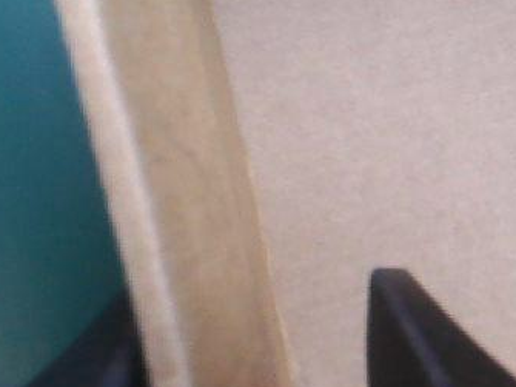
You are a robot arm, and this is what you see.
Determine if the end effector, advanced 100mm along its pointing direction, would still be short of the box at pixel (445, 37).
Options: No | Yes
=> No
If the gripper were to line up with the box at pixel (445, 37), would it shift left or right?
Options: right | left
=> right
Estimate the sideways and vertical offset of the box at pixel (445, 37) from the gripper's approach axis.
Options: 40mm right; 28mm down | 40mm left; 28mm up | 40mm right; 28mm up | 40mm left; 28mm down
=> 40mm right; 28mm up
